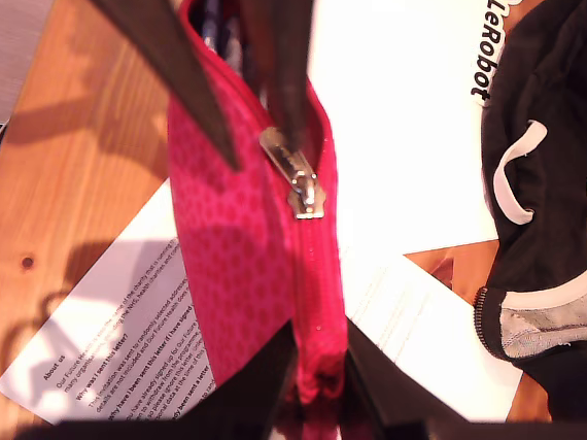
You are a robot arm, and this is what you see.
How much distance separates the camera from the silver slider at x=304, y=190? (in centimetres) Somewhere near 12.2 centimetres.
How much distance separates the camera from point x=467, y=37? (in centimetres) Somewhere near 41.9 centimetres.
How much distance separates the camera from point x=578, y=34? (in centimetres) Somewhere near 40.3 centimetres.
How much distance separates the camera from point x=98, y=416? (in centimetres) Somewhere near 26.7 centimetres.
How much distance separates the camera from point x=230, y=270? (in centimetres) Somewhere near 16.0 centimetres.
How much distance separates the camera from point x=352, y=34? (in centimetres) Somewhere near 38.4 centimetres.
